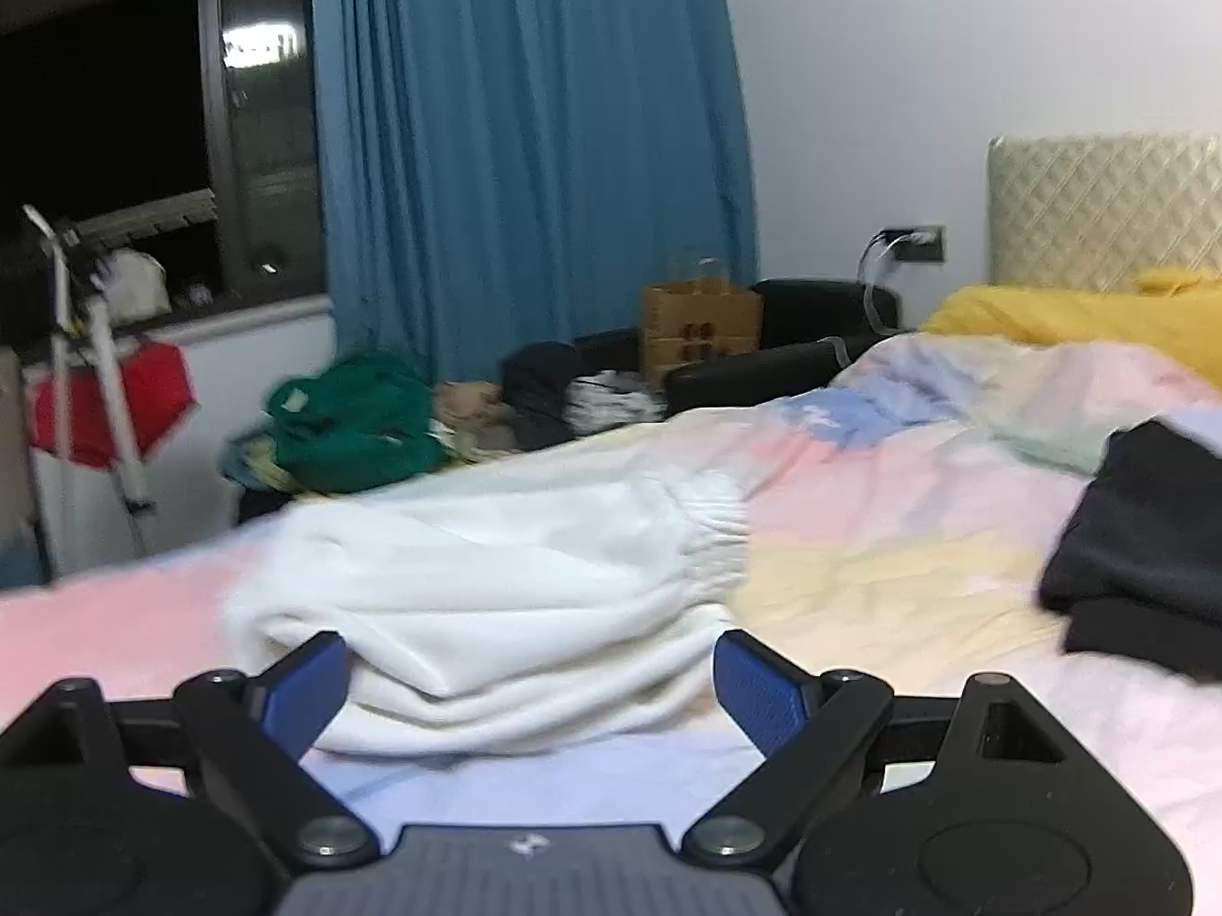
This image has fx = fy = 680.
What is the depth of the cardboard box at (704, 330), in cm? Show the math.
Real size ≈ 37.3 cm
Edges: (641, 337), (761, 324)
Size in the image = √((761 − 641)² + (337 − 324)²) = 121 px
Distance = focal length × real size ÷ size in the image = 680 × 37.3 ÷ 121 = 209.6 cm
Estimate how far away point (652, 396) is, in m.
1.907
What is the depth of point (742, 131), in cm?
209.6
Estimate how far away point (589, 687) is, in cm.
34.8
